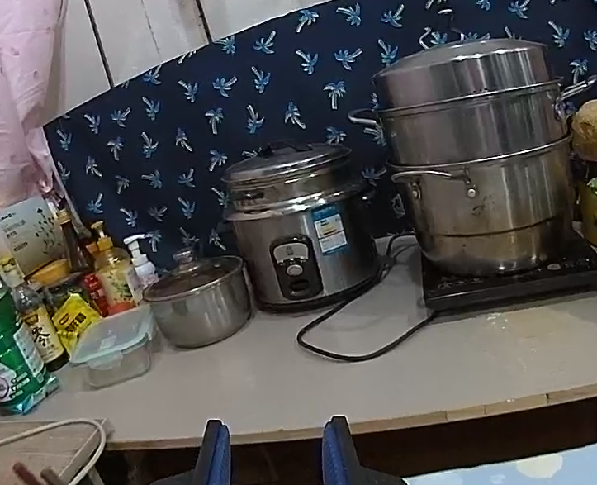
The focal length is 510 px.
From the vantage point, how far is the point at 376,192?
1.066 metres

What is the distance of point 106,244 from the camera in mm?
1030

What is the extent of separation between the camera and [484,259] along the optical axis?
2.274 ft

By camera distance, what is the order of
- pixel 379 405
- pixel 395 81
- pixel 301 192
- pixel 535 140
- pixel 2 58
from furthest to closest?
1. pixel 2 58
2. pixel 301 192
3. pixel 395 81
4. pixel 535 140
5. pixel 379 405

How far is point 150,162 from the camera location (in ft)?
3.797

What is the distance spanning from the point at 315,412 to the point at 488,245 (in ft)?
1.090

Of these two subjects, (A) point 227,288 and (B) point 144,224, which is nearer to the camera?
(A) point 227,288

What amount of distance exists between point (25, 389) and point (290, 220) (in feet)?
1.783

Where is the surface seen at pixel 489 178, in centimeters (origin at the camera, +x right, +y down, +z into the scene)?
(25.0, -8.8, 64.0)

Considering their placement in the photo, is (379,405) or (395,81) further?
(395,81)

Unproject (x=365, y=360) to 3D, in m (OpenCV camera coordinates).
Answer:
(0.090, 0.156, 0.665)

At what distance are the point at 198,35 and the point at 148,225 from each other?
484 millimetres

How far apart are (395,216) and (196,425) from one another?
63.9cm

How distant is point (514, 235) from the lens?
667 millimetres

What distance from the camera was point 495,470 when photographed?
1.452 feet

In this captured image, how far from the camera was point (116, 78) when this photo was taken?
3.936 ft

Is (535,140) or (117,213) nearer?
(535,140)

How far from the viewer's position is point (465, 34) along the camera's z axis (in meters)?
0.923

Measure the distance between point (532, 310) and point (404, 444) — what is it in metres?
0.269

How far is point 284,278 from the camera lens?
84.2 centimetres

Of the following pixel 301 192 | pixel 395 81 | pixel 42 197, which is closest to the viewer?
pixel 395 81

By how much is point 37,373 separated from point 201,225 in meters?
0.541

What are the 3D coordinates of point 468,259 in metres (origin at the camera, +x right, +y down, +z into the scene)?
(0.244, 0.021, 0.709)
